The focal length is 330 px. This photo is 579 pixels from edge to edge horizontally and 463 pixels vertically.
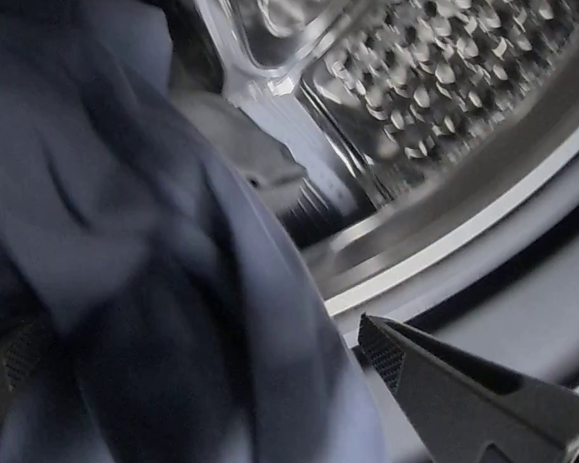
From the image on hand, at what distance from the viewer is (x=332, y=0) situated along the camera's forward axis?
0.872 ft

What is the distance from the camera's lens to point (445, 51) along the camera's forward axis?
0.228 m

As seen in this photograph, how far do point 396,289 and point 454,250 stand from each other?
0.028m

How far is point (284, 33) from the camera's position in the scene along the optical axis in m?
0.269

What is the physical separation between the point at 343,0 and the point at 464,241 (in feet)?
0.831

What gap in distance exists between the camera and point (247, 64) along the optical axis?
269 mm

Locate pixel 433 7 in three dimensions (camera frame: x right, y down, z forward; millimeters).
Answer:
(125, -167, 222)

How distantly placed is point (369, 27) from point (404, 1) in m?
0.039

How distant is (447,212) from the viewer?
0.145 metres

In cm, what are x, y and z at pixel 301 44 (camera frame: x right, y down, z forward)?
(1.9, -17.8, 28.9)

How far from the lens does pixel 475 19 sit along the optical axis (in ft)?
0.671

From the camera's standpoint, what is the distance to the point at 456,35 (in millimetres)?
218

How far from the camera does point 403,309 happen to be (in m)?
0.140

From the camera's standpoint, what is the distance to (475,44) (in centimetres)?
21.1

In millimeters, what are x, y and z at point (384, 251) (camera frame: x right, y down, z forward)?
(43, 10, 154)
